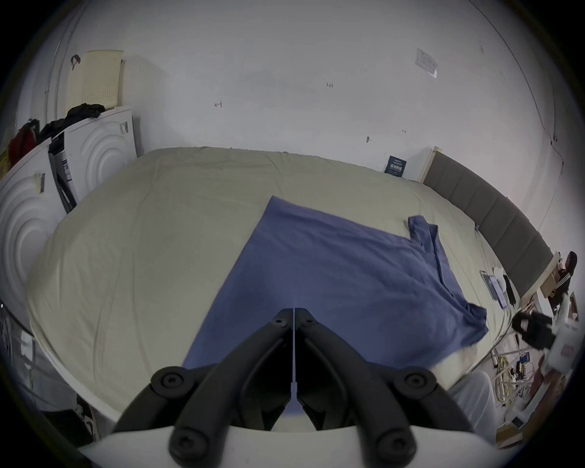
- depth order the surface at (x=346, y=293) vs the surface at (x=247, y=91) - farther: the surface at (x=247, y=91)
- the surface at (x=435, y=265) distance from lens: 38.7 centimetres
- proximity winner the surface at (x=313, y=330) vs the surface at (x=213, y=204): the surface at (x=313, y=330)
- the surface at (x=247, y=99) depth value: 78.2 centimetres
